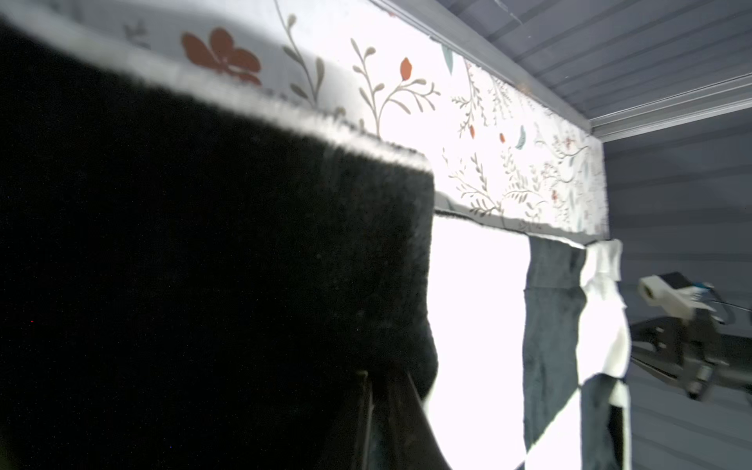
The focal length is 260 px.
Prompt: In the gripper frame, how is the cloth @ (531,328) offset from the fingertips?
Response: Right: 11.7 cm, down: 6.1 cm and forward: 8.4 cm

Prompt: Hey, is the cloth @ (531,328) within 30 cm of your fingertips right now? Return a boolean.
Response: True

